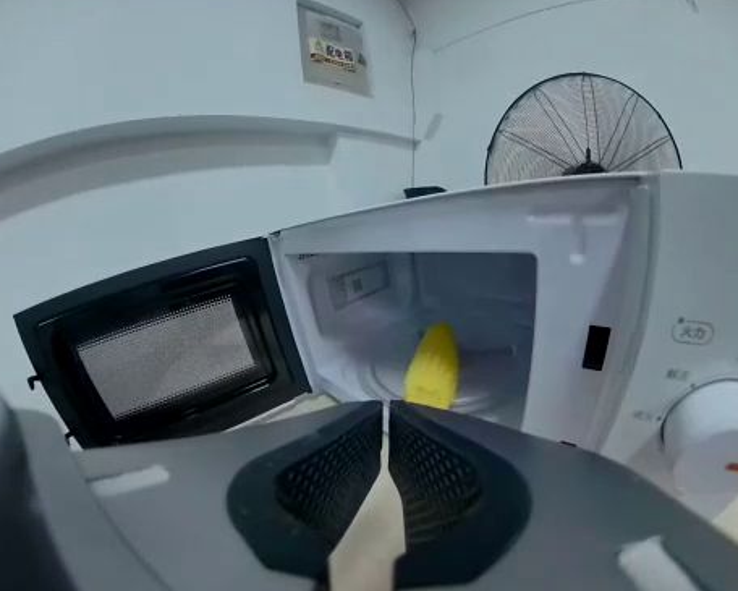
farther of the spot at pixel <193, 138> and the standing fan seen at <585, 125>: The spot at pixel <193, 138>.
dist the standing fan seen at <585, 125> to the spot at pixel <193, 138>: 1.454 m.
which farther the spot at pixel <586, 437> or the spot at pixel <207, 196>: The spot at pixel <207, 196>.
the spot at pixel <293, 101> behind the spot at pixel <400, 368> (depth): 0.548 m.
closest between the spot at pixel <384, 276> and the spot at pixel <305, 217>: The spot at pixel <384, 276>.
